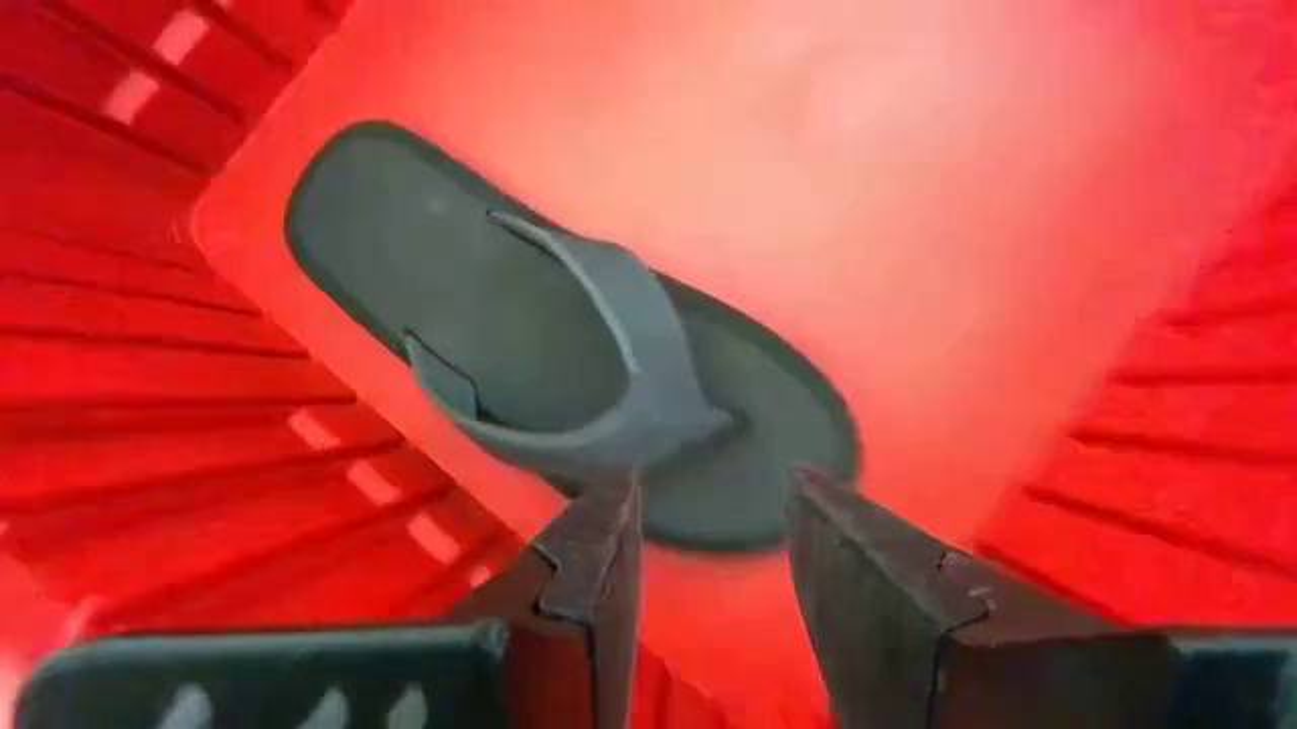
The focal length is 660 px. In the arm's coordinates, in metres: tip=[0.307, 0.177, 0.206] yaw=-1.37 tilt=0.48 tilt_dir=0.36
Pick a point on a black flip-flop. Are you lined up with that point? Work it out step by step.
Black flip-flop: at (558, 335)
Going straight down, the gripper lands at: (712, 467)
Error right in the image ≈ -0.065 m
Error up in the image ≈ 0.057 m
Image right, in the arm's axes = (cos(yaw), sin(yaw)) = (cos(-1.37), sin(-1.37)) = (0.199, -0.980)
Image up, in the arm's axes = (-sin(yaw), cos(yaw)) = (0.980, 0.199)
Move = error right × image right + error up × image up = -0.065 × (0.199, -0.980) + 0.057 × (0.980, 0.199) = (0.043, 0.075) m
Target = tip + move = (0.307, 0.177) + (0.043, 0.075) = (0.350, 0.252) m
Distance to move = √(0.043² + 0.075²) = 0.086 m
Lined up (within 0.02 m)? 0.086 ≥ 0.02, so no
